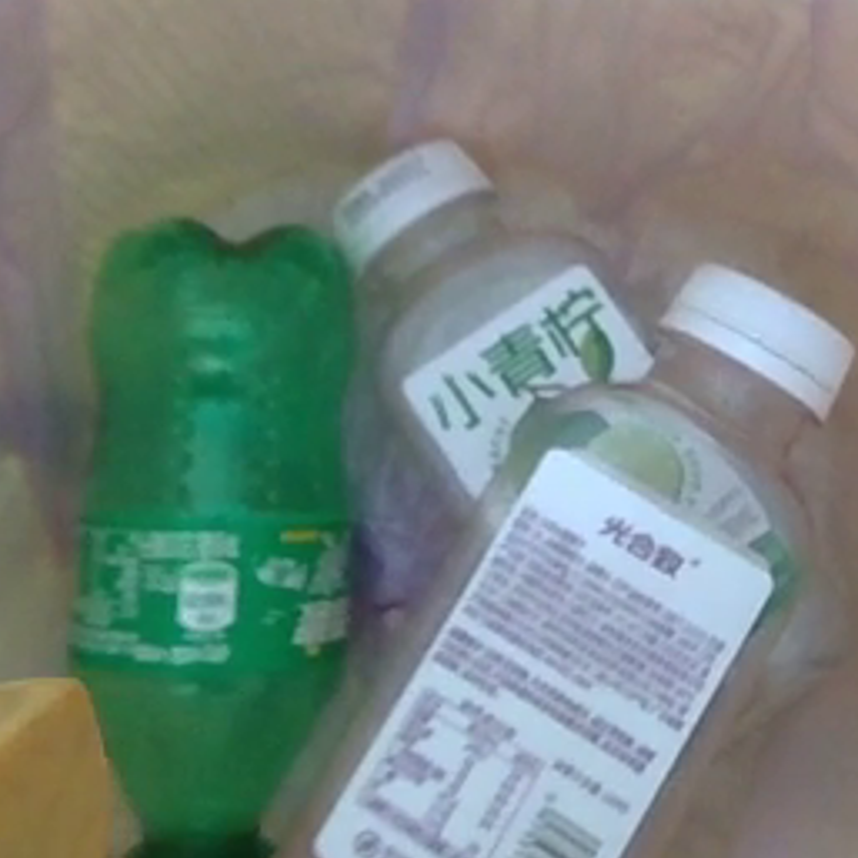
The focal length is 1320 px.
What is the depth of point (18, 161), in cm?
27.0
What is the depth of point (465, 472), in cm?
30.6
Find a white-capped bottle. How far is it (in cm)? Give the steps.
Pixel: (485, 819)
Edges: (449, 562), (733, 731)
Size in the image = √((733 − 449)² + (731 − 562)²) = 330 px
Physical size ≈ 6.6 cm
Depth = focal length × physical size ÷ size in the image = 1320 × 6.6 ÷ 330 = 26.4 cm
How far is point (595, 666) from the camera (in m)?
0.26
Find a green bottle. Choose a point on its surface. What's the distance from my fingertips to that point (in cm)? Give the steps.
Where the fingertips would meet: at (602, 743), depth ≈ 9.4 cm
Green bottle: at (211, 609), depth ≈ 27.9 cm
Forward = object depth − fingertip depth = 27.9 − 9.4 = 18.5 cm
Right of the fingertips ≈ -8.2 cm
Down from the fingertips ≈ 3.9 cm
Straight-line distance = √(forward² + right² + down²) = √(18.5² + (-8.2)² + 3.9²) = 20.6 cm
